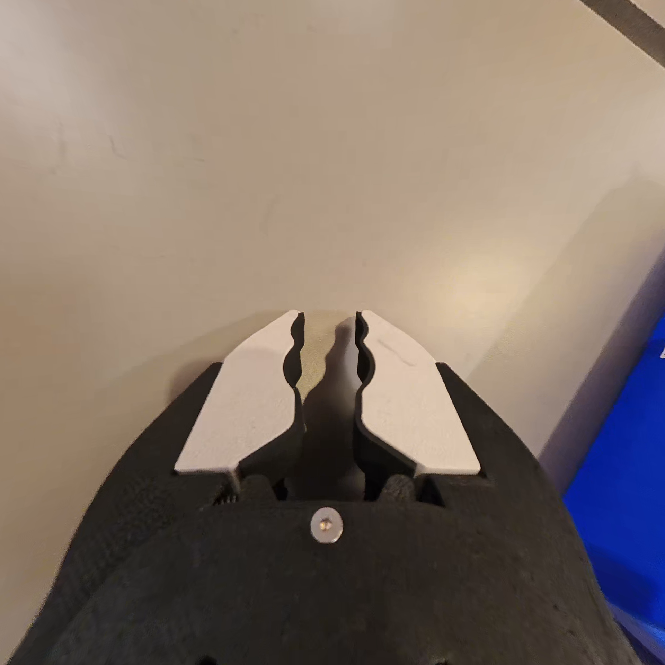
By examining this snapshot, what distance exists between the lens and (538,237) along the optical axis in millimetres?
185

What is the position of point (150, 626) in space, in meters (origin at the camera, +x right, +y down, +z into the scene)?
(-0.026, 0.041, 0.039)

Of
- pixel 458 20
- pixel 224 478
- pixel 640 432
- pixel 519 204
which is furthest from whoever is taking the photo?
pixel 458 20

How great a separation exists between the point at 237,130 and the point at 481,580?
0.22 metres

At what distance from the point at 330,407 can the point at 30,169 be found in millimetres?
197

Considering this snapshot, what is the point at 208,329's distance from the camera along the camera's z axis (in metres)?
0.14

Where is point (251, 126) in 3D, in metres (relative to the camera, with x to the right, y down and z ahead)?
(-0.049, -0.125, 0.169)

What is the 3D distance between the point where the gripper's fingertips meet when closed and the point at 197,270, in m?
0.07

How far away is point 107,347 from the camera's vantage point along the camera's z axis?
0.434 feet

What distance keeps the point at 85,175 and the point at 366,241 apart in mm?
155

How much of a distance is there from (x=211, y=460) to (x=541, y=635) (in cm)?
6.4

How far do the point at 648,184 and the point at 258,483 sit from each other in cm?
33.0

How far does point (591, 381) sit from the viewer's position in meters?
0.17

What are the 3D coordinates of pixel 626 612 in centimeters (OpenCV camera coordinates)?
(10.4, 9.9, 9.9)

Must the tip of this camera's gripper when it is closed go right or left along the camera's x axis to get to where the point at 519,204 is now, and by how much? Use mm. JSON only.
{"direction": "right", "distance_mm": 127}

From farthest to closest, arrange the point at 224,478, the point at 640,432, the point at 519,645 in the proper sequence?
the point at 640,432
the point at 224,478
the point at 519,645

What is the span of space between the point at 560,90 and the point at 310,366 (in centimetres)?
28.9

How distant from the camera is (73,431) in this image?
0.12m

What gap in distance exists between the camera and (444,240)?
0.17m

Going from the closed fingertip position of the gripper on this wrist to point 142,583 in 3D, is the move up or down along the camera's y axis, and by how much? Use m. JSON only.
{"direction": "down", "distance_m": 0.047}

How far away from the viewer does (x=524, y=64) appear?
0.713ft

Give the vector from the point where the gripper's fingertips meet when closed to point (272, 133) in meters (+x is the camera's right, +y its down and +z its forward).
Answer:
(-0.036, -0.113, 0.026)

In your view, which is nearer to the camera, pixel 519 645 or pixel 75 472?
pixel 519 645

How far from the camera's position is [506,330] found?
168 mm

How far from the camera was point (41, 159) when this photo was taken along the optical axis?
14.6 cm

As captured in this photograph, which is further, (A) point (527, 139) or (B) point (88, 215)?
(A) point (527, 139)

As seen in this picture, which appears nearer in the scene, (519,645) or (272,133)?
(519,645)
